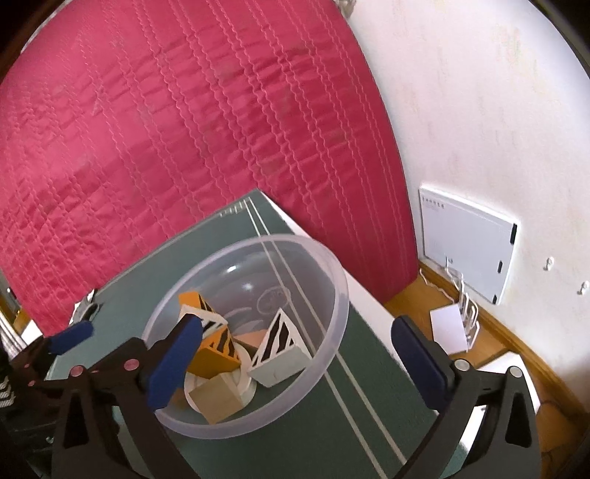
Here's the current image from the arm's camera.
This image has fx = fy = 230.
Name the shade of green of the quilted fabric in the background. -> It's pinkish red, not green
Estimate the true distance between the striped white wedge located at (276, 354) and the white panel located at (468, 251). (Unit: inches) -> 29.5 in
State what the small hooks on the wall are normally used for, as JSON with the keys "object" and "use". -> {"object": "wall hooks", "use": "hanging things up"}
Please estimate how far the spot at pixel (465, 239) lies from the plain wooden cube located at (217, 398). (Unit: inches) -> 30.9 in
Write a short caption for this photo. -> Gripper over a bowl of blocks
